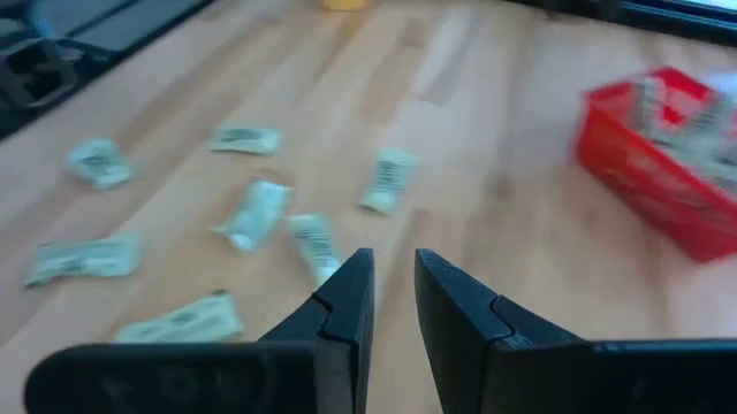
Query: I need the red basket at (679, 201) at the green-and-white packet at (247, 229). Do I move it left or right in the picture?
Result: left
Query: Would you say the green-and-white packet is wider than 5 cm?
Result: no
